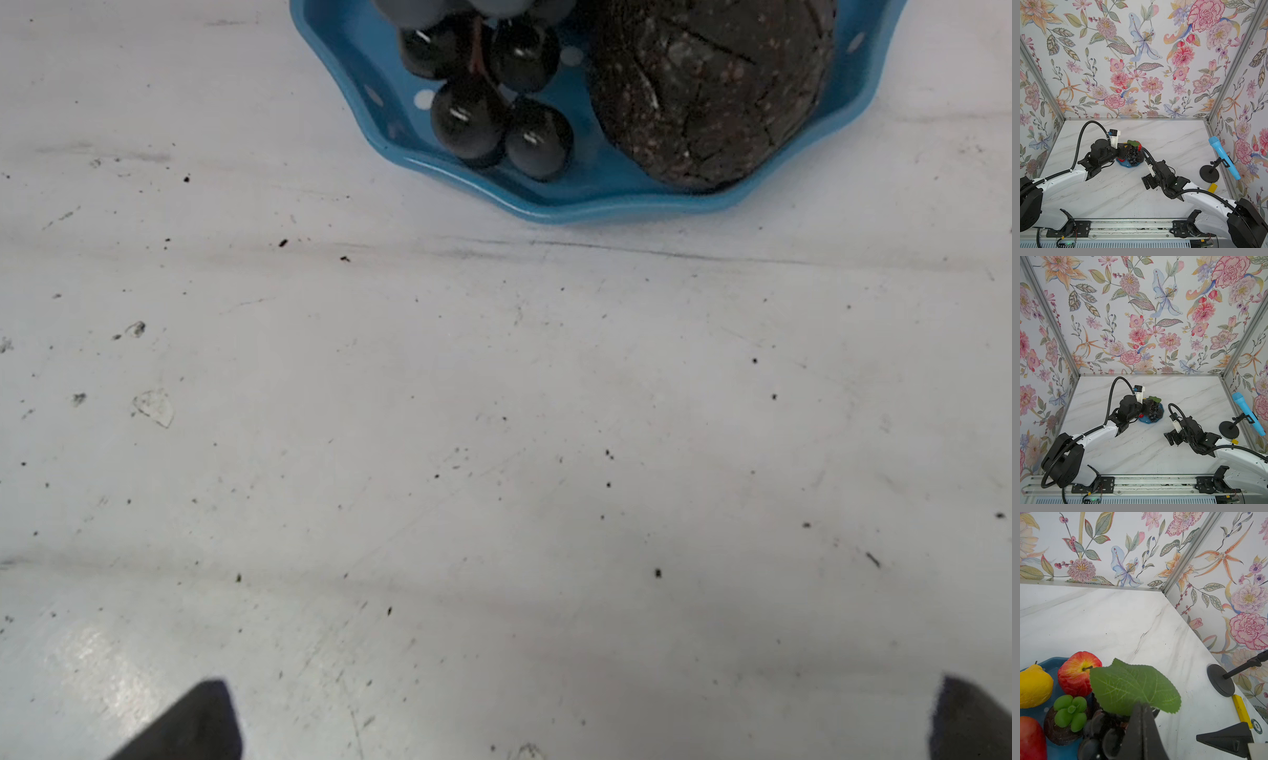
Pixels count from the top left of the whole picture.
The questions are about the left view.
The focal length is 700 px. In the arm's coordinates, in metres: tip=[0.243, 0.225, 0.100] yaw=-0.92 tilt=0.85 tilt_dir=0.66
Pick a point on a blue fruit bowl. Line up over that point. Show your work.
Blue fruit bowl: at (582, 200)
Where the gripper would land: (591, 696)
Error right in the picture: about -0.003 m
Error up in the picture: about 0.122 m
Picture right, in the arm's axes = (cos(yaw), sin(yaw)) = (cos(-0.92), sin(-0.92)) = (0.606, -0.796)
Picture up, in the arm's axes = (-sin(yaw), cos(yaw)) = (0.796, 0.606)
Move = error right * picture right + error up * picture up = -0.003 * (0.606, -0.796) + 0.122 * (0.796, 0.606) = (0.095, 0.076) m
Goal = tip + move = (0.243, 0.225) + (0.095, 0.076) = (0.338, 0.301) m
Distance to move = sqrt(0.095^2 + 0.076^2) = 0.122 m
Lined up already (within 0.02 m)? 0.122 >= 0.02, so no
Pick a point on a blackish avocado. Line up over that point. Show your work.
Blackish avocado: at (711, 51)
Where the gripper would land: (591, 696)
Error right in the picture: about 0.028 m
Error up in the picture: about 0.129 m
Picture right, in the arm's axes = (cos(yaw), sin(yaw)) = (cos(-0.92), sin(-0.92)) = (0.606, -0.796)
Picture up, in the arm's axes = (-sin(yaw), cos(yaw)) = (0.796, 0.606)
Move = error right * picture right + error up * picture up = 0.028 * (0.606, -0.796) + 0.129 * (0.796, 0.606) = (0.120, 0.056) m
Goal = tip + move = (0.243, 0.225) + (0.120, 0.056) = (0.363, 0.281) m
Distance to move = sqrt(0.120^2 + 0.056^2) = 0.132 m
Lined up already (within 0.02 m)? 0.132 >= 0.02, so no
